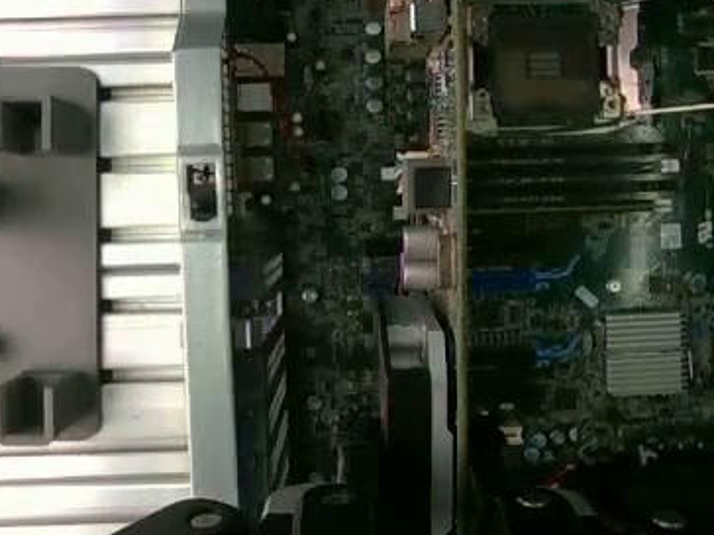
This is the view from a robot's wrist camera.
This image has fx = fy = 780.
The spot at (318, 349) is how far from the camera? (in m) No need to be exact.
0.43
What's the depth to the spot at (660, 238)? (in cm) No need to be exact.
42
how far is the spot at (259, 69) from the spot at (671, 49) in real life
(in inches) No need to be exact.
9
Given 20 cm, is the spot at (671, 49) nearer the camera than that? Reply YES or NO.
NO.
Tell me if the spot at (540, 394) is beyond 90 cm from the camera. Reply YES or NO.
NO.
